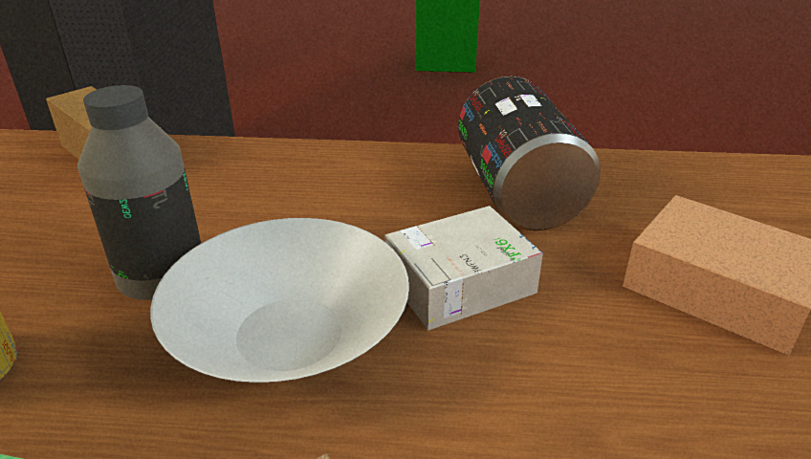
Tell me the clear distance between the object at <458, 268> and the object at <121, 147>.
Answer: ~11.6 centimetres
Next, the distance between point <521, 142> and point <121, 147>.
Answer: ~23.5 centimetres
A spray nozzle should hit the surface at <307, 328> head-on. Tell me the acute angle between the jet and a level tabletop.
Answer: ~90 degrees
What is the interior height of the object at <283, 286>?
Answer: ~3.3 centimetres
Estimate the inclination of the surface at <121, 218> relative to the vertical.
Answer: ~0 degrees
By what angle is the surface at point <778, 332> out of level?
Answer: ~90 degrees
